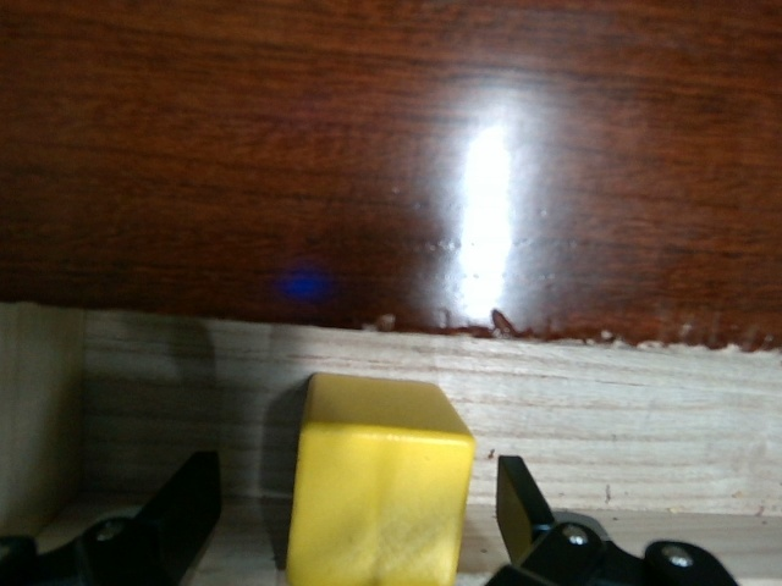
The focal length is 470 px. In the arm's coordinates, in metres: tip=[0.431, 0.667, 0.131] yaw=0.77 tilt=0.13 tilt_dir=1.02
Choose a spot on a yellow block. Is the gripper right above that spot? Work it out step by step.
Yellow block: at (386, 451)
Spot straight below the gripper: (362, 466)
Gap right in the picture ≈ 0.005 m
Gap up in the picture ≈ 0.019 m
Picture right, in the arm's axes = (cos(yaw), sin(yaw)) = (cos(0.77), sin(0.77)) = (0.718, 0.696)
Picture up, in the arm's axes = (-sin(yaw), cos(yaw)) = (-0.696, 0.718)
Move = gap right × picture right + gap up × picture up = 0.005 × (0.718, 0.696) + 0.019 × (-0.696, 0.718) = (-0.010, 0.017) m
Target = tip + move = (0.431, 0.667) + (-0.010, 0.017) = (0.421, 0.684) m
Length of the move = √((-0.010)² + 0.017²) = 0.01972 m
Lined up (within 0.02 m)? 0.01972 < 0.02, so yes
